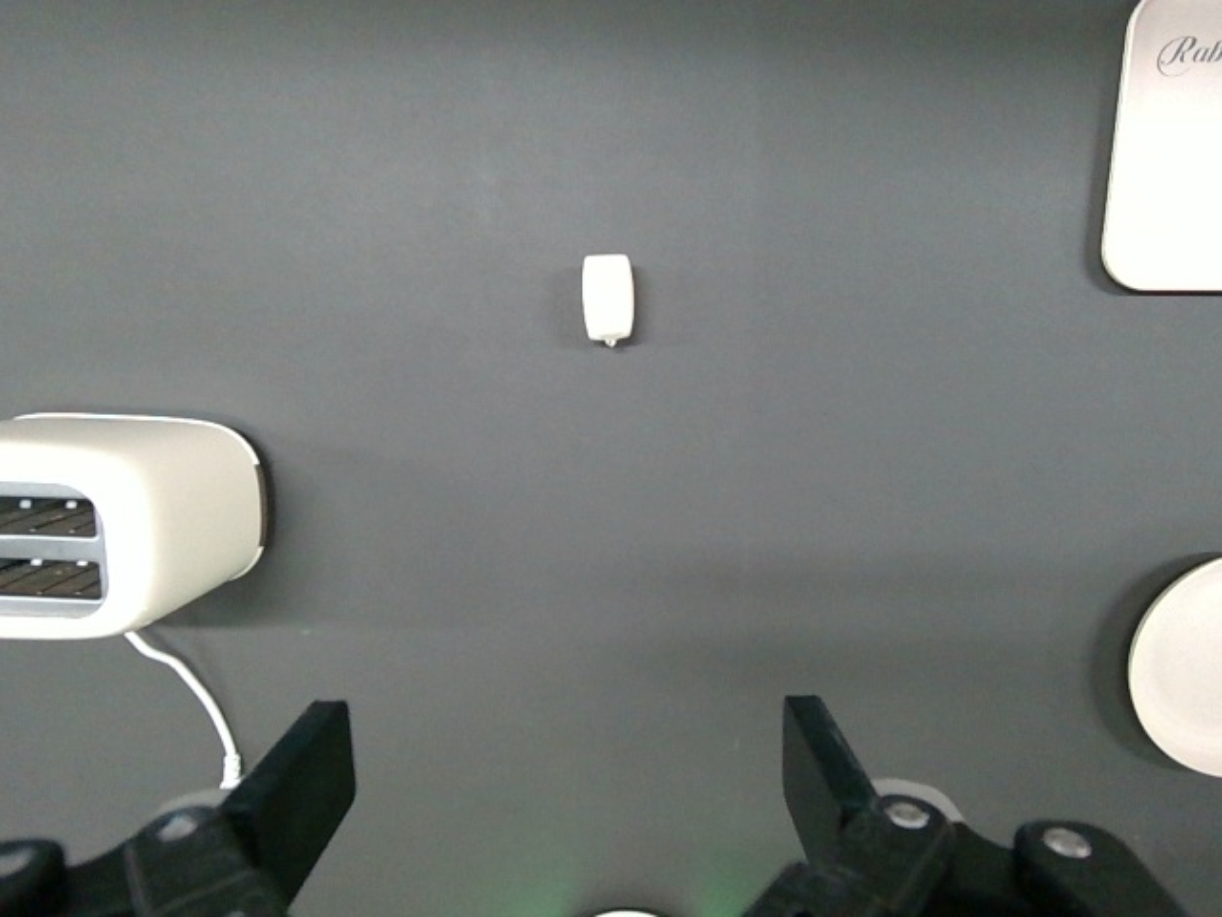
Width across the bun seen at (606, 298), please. 4.0 cm
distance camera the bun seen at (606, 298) 55.6 cm
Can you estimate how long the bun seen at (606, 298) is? 6.9 cm
